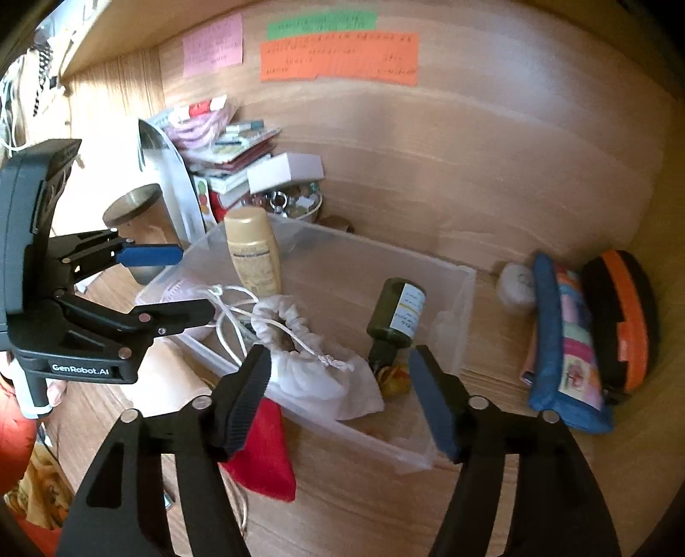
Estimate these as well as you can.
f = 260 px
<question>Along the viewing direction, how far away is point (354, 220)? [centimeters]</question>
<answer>In camera coordinates, point (354, 220) has a depth of 36.6 centimeters.</answer>
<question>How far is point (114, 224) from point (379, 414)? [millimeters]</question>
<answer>The distance from point (114, 224) to point (379, 414) is 342 millimeters.</answer>
